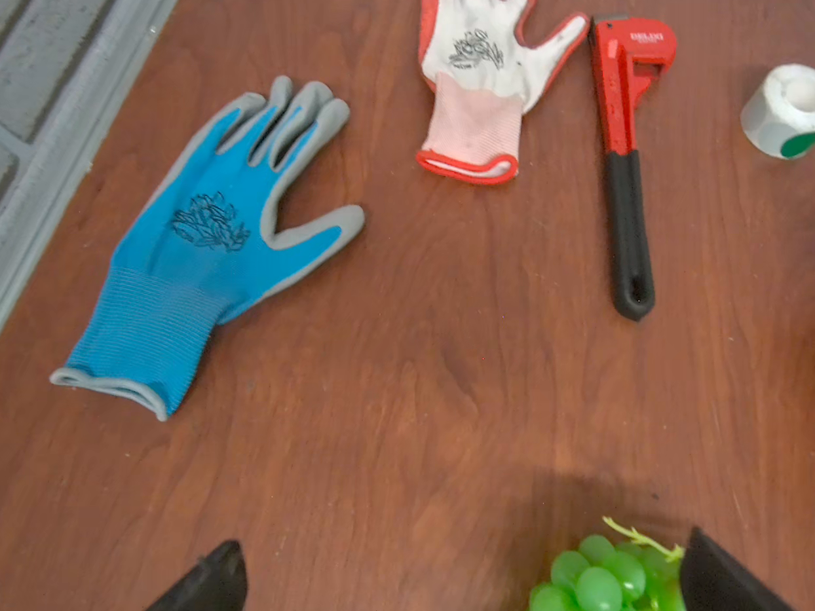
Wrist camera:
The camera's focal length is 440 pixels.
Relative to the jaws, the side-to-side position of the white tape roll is 222mm to the right.
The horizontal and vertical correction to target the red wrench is 108mm to the right and 32mm up.
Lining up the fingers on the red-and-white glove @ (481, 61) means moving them 15mm to the right and 93mm up.
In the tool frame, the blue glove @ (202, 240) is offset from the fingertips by 159mm to the left, 0mm up and 201mm forward.
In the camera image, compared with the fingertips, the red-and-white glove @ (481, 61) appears higher.
